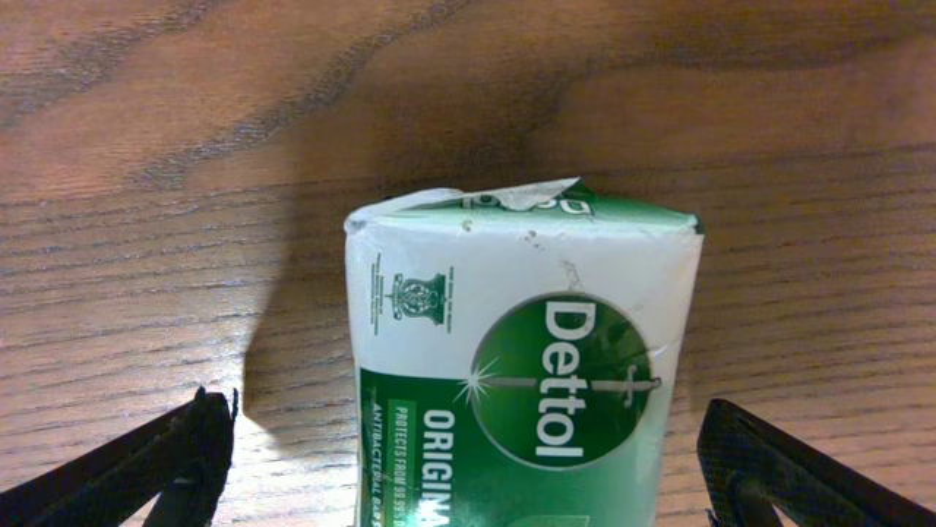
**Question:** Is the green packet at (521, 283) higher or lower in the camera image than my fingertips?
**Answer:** In the camera image, the green packet at (521, 283) appears higher than the fingertips.

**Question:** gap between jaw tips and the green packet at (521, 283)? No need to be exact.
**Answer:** My estimate: 4 centimetres.

